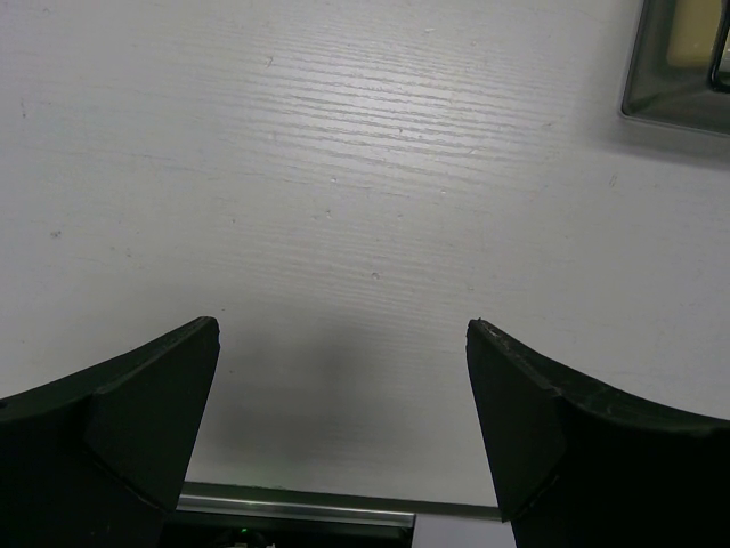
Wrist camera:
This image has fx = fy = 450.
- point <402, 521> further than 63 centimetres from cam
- Nope
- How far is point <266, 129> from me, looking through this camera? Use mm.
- 233 millimetres
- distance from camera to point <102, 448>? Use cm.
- 8.3 centimetres
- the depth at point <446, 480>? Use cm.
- 26.9 centimetres
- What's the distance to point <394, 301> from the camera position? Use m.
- 0.250 metres
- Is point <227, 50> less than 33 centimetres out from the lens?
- Yep
